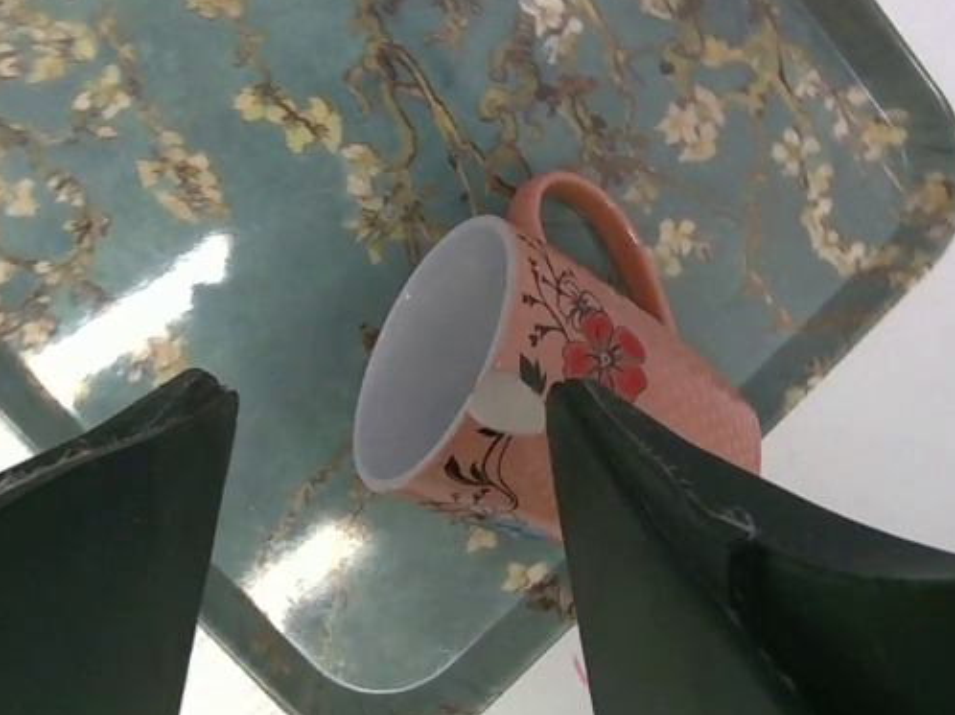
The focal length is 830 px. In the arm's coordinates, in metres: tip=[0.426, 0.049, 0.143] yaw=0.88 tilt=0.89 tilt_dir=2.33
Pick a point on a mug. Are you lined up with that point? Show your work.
Mug: at (507, 322)
Going straight down, the gripper lands at: (338, 349)
Offset right in the image ≈ 0.033 m
Offset up in the image ≈ 0.012 m
Image right, in the arm's axes = (cos(yaw), sin(yaw)) = (cos(0.88), sin(0.88)) = (0.637, 0.771)
Image up, in the arm's axes = (-sin(yaw), cos(yaw)) = (-0.771, 0.637)
Move = offset right × image right + offset up × image up = 0.033 × (0.637, 0.771) + 0.012 × (-0.771, 0.637) = (0.012, 0.033) m
New position = tip + move = (0.426, 0.049) + (0.012, 0.033) = (0.438, 0.082) m
Length of the move = √(0.012² + 0.033²) = 0.035 m
Lined up (within 0.02 m)? 0.035 ≥ 0.02, so no
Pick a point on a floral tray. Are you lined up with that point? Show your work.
Floral tray: at (135, 75)
Going straight down, the gripper lands at: (338, 349)
Offset right in the image ≈ -0.064 m
Offset up in the image ≈ 0.086 m
Image right, in the arm's axes = (cos(yaw), sin(yaw)) = (cos(0.88), sin(0.88)) = (0.637, 0.771)
Image up, in the arm's axes = (-sin(yaw), cos(yaw)) = (-0.771, 0.637)
Move = offset right × image right + offset up × image up = -0.064 × (0.637, 0.771) + 0.086 × (-0.771, 0.637) = (-0.107, 0.005) m
New position = tip + move = (0.426, 0.049) + (-0.107, 0.005) = (0.319, 0.054) m
Length of the move = √((-0.107)² + 0.005²) = 0.107 m
Lined up (within 0.02 m)? 0.107 ≥ 0.02, so no
